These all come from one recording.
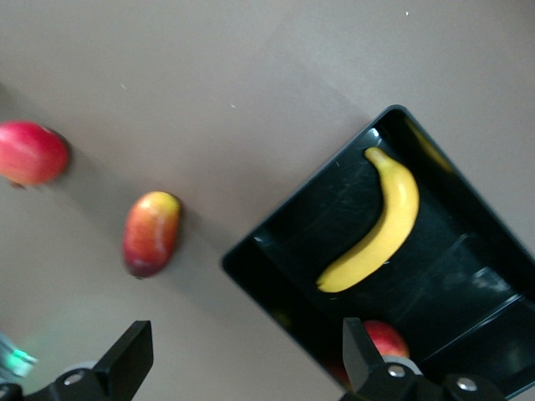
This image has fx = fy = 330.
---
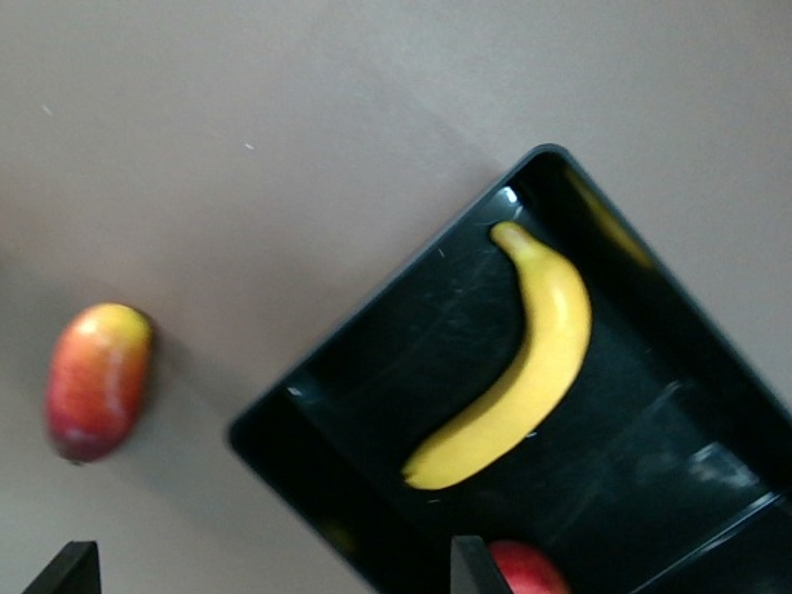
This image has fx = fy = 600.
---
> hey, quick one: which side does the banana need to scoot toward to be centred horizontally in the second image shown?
left
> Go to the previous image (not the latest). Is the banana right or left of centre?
right
